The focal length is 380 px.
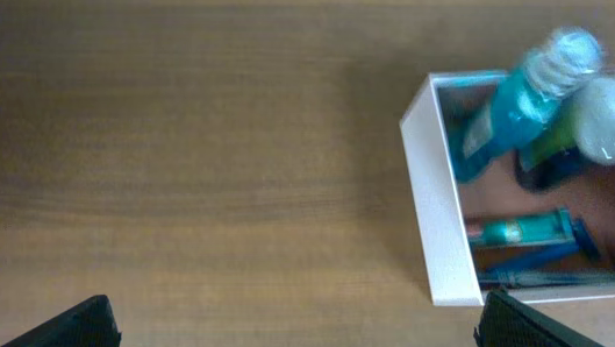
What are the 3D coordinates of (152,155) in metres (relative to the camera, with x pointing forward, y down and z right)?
(0.395, -0.019, -0.163)

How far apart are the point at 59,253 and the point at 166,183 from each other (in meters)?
0.12

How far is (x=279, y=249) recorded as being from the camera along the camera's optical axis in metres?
0.37

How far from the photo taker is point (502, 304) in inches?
3.39

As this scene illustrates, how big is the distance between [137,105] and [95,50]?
0.09 meters

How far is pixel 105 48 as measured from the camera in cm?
43.8

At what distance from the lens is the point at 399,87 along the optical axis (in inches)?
17.25

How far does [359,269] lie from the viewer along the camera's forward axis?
365 millimetres

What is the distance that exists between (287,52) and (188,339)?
32.4 centimetres

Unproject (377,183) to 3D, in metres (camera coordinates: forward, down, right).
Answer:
(0.396, 0.010, 0.073)

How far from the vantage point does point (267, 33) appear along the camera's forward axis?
45.6cm

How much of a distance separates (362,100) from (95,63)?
309 millimetres

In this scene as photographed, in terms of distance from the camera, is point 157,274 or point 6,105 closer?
point 157,274

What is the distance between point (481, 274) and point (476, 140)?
0.428 feet

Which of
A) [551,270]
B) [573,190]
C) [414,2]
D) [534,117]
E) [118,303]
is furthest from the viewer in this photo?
[414,2]

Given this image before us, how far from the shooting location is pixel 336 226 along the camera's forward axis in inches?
14.91

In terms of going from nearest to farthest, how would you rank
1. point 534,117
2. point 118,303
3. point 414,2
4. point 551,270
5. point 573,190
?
point 534,117 < point 118,303 < point 551,270 < point 573,190 < point 414,2

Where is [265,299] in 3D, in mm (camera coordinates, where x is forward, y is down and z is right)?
(351, 118, -39)

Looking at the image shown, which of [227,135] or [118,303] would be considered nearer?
[118,303]

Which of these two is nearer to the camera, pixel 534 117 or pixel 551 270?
pixel 534 117

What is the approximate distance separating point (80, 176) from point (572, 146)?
1.532 feet

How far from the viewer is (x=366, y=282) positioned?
1.186ft

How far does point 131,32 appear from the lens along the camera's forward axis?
0.45m
